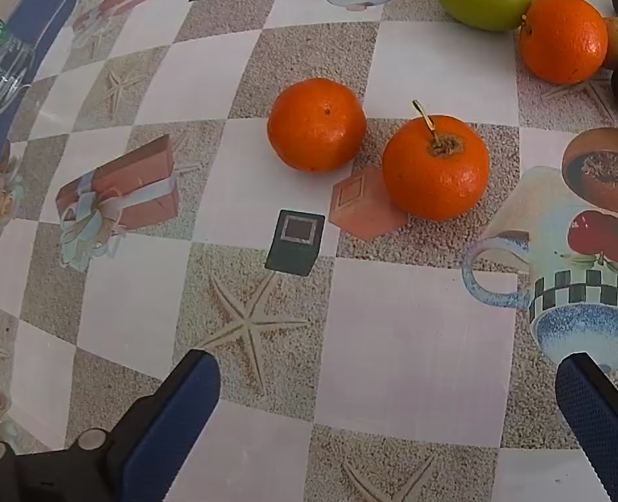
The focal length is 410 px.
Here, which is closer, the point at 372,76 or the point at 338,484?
the point at 338,484

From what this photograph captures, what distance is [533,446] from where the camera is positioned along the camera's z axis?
0.361 ft

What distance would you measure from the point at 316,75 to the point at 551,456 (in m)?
0.185

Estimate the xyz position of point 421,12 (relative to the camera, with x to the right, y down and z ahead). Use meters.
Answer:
(0.052, -0.119, 0.171)

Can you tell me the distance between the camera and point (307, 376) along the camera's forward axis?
14.2cm

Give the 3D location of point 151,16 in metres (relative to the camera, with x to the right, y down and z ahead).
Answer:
(-0.121, -0.162, 0.241)

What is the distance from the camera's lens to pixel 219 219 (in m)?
0.171

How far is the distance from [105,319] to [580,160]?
8.72 inches

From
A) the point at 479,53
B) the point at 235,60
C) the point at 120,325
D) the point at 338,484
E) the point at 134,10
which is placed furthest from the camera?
the point at 134,10

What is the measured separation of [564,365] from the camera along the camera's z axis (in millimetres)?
88

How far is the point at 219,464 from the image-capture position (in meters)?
0.143

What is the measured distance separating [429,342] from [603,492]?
0.290ft

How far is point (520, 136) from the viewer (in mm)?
139

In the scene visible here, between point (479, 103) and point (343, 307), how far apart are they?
98 millimetres

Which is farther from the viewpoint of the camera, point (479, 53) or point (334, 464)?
point (479, 53)

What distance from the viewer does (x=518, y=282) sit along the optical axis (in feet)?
0.411

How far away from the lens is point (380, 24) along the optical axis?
6.91 inches

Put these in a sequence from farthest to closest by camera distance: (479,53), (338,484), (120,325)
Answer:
(120,325) > (479,53) > (338,484)

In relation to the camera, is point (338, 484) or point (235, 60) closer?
point (338, 484)

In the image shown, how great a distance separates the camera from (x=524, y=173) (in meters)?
0.136

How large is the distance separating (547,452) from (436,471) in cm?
3.9

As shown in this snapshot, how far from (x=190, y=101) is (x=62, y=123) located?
12.1 centimetres

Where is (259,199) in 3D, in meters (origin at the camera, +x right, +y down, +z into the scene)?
(-0.021, -0.021, 0.167)
